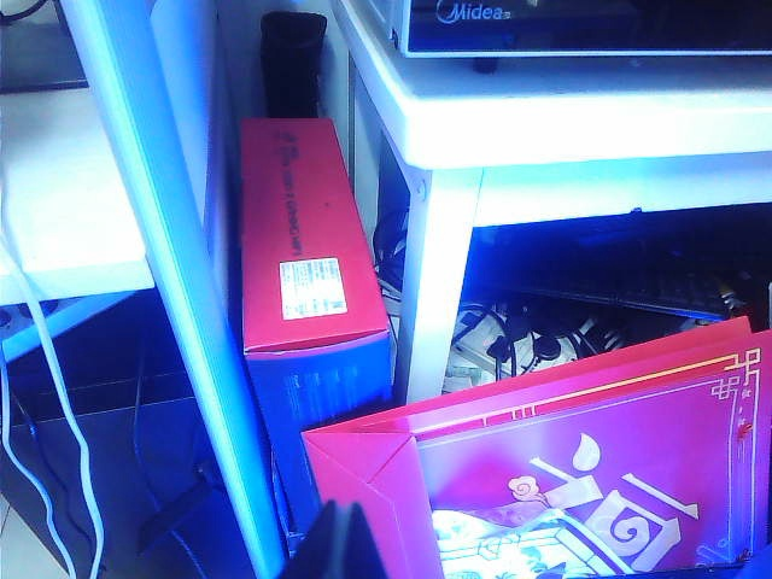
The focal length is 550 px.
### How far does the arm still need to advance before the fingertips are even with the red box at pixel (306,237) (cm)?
38.9

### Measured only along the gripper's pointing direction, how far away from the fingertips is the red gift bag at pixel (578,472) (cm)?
28.7

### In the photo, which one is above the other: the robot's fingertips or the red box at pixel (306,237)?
the red box at pixel (306,237)

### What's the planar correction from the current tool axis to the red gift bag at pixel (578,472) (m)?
right: 0.168, down: 0.299

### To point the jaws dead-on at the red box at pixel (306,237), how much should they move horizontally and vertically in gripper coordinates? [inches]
left: 3.0, down: 4.6

